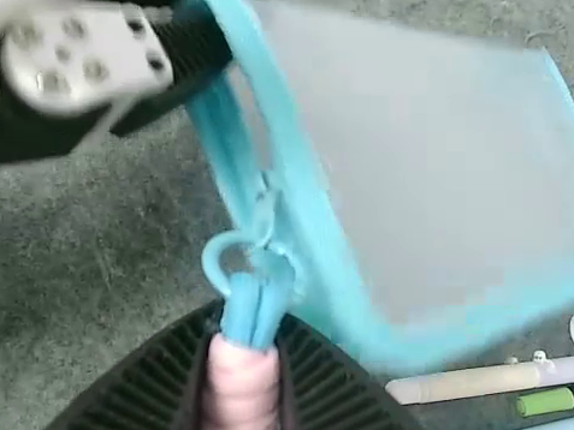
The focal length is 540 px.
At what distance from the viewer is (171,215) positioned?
249mm

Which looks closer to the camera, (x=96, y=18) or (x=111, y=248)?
(x=96, y=18)

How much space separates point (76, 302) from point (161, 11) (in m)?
0.13

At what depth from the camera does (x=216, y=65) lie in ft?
0.53

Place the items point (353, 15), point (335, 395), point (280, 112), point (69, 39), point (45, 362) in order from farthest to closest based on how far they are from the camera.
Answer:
1. point (353, 15)
2. point (45, 362)
3. point (280, 112)
4. point (69, 39)
5. point (335, 395)

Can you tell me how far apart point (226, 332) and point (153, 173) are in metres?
0.15

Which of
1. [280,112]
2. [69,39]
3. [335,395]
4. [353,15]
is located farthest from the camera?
[353,15]

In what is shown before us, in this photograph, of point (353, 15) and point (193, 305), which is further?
point (353, 15)

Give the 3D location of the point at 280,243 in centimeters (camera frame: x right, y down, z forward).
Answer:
(-0.2, 0.8, 14.9)

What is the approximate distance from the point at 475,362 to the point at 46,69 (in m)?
0.22

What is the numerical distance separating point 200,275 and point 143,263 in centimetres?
2.5

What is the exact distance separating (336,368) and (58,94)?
0.08m

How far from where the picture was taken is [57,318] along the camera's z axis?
0.751ft

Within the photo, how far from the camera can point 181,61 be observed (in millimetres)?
147

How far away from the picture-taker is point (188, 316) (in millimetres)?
118

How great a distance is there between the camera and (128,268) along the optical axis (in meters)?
0.24

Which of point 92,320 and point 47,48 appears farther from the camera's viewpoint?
point 92,320

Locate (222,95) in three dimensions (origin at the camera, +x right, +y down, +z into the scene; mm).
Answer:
(-20, -36, 166)

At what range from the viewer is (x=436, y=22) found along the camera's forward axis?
30.6 cm

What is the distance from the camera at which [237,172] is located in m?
0.17

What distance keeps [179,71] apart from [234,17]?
0.089ft

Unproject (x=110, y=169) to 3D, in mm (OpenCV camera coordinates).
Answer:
(-81, -21, 250)

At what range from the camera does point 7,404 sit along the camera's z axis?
21.7 cm
